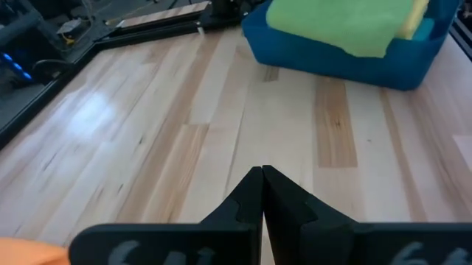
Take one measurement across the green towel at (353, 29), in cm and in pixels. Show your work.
Real size ~ 14.2 cm
Edges: (273, 29), (400, 29)
Apparent size = 400 - 273 = 127 px
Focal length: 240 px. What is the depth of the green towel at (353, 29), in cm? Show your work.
Depth = focal length * real size / apparent size = 240 * 14.2 / 127 = 26.8 cm
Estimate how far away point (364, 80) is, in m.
0.301
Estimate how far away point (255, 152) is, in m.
0.279
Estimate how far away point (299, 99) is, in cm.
32.1
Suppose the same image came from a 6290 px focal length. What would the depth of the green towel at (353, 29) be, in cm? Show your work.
Depth = focal length * real size / apparent size = 6290 * 14.2 / 127 = 703.3 cm
